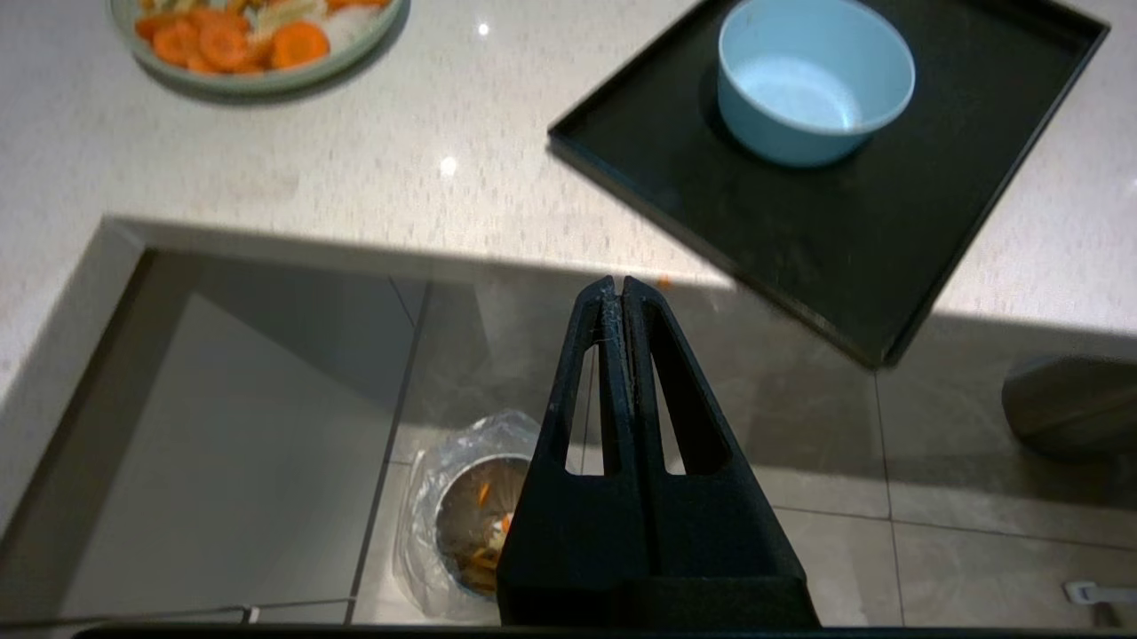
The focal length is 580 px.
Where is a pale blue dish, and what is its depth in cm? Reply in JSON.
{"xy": [815, 80], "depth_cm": 39.5}
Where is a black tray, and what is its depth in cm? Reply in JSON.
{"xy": [799, 230], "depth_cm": 35.4}
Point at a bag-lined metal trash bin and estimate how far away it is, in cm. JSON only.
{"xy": [445, 496], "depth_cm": 80.2}
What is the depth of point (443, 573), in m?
0.763
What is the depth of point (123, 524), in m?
0.417
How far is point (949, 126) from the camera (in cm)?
39.5
